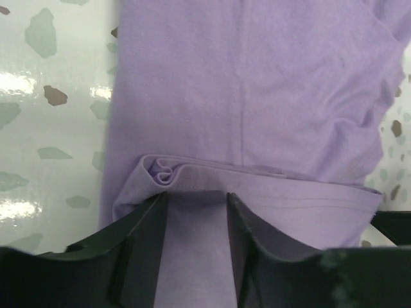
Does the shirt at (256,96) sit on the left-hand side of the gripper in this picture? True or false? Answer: False
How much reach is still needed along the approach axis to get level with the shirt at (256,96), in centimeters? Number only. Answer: 5.9
